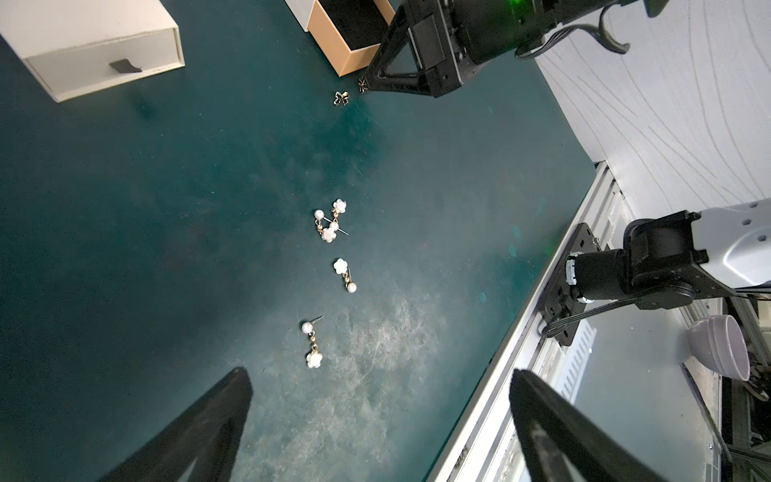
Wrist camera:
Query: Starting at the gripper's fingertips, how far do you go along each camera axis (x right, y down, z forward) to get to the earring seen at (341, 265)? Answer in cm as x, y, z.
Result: (-3.6, -2.6, 13.5)
